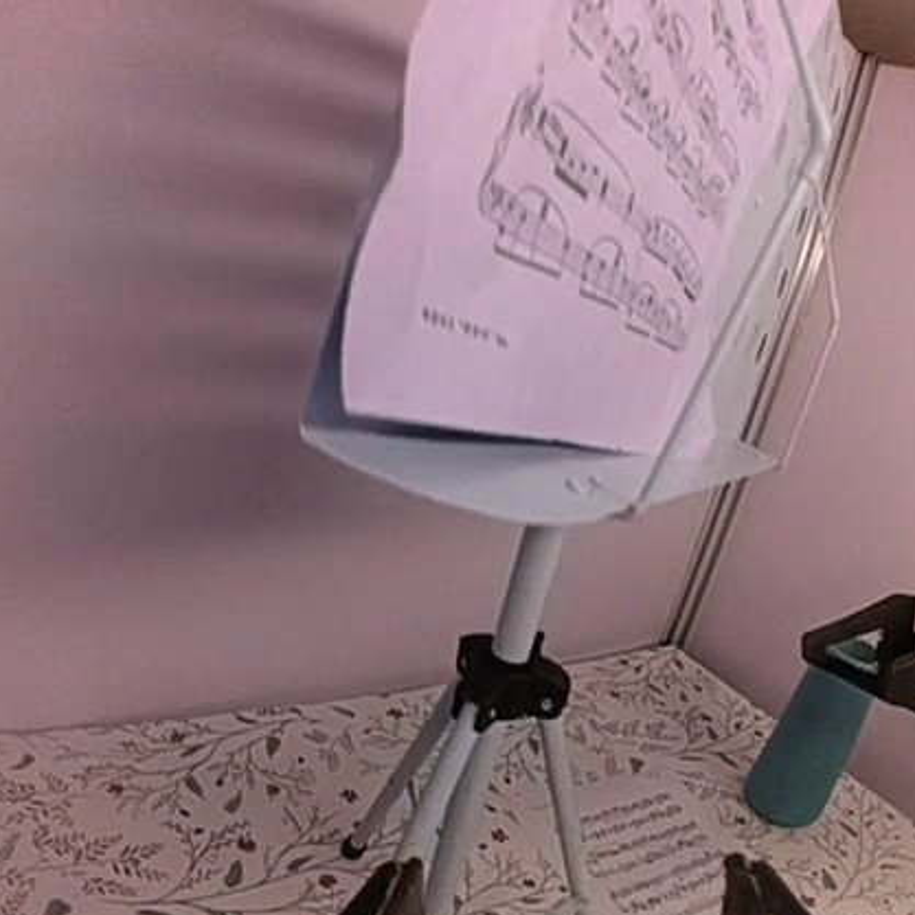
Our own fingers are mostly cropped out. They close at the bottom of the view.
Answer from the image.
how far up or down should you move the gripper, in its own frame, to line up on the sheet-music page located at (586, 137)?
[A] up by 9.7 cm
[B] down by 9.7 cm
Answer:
[A]
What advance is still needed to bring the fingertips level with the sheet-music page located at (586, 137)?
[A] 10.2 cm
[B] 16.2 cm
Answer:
[A]
